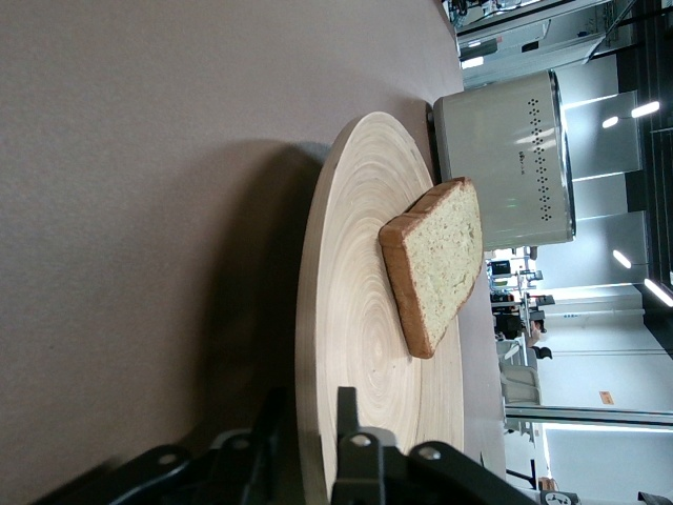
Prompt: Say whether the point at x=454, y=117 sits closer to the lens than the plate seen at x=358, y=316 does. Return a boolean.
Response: false

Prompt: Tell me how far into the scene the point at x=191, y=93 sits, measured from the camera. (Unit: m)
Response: 0.162

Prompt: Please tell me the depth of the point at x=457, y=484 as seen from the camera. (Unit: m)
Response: 0.096

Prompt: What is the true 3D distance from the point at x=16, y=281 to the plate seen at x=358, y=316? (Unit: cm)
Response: 16.8

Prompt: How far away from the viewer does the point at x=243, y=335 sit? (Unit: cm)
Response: 17.4

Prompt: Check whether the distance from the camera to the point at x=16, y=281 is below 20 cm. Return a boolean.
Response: true

